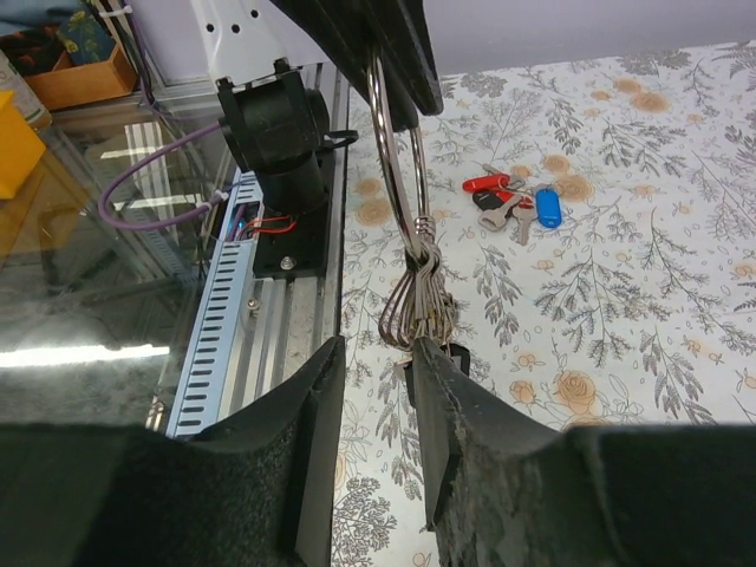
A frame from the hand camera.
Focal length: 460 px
The blue key left of the gripper?
a. Yes
b. No
=> b. No
How far is the blue key in front of your fingers, counting only the direction they point?
a. 27.4 cm
b. 7.3 cm
c. 3.8 cm
d. 14.1 cm
=> a. 27.4 cm
